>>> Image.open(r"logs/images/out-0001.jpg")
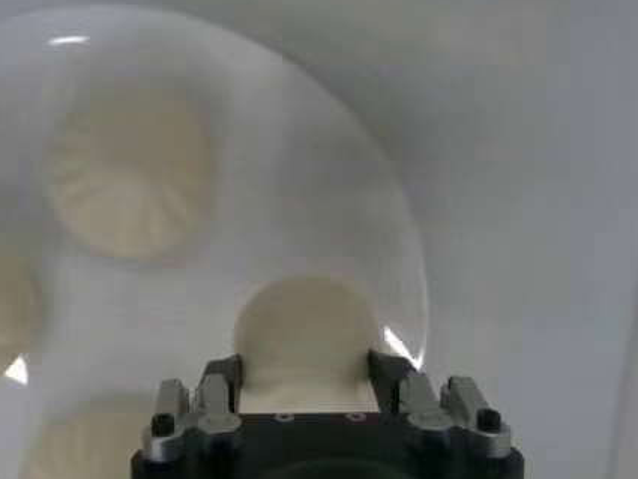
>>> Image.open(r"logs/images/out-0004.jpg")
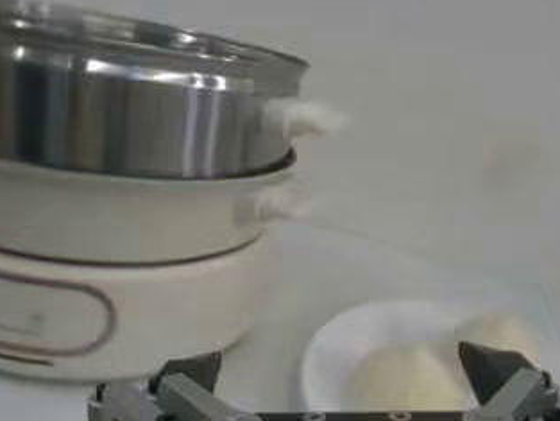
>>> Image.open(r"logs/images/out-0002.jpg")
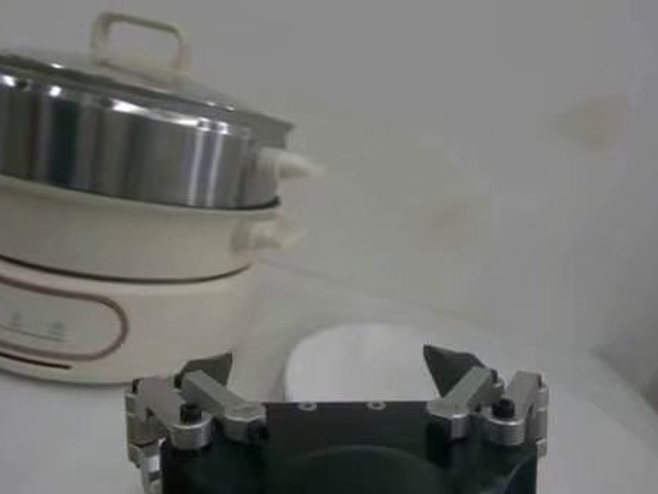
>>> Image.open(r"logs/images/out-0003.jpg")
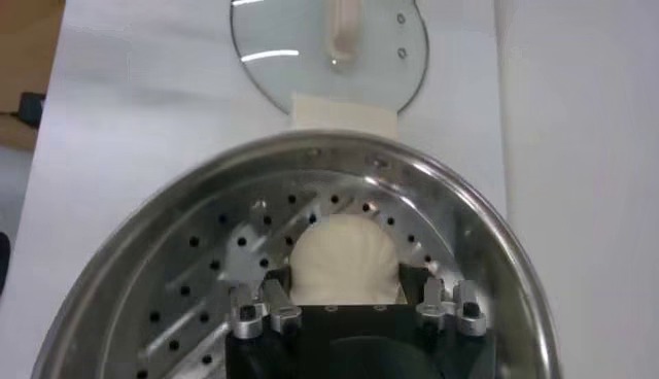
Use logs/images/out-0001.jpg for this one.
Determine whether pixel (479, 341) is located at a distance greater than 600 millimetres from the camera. no
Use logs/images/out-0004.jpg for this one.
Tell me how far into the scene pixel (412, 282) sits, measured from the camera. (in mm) 678 millimetres
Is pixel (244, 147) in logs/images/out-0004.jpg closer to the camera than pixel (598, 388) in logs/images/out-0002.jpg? yes
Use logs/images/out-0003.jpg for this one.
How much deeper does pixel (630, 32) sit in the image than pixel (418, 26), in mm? 83 millimetres
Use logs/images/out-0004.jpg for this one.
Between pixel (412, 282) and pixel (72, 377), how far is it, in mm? 425 millimetres
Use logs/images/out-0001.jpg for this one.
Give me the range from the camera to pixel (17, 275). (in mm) 230 millimetres
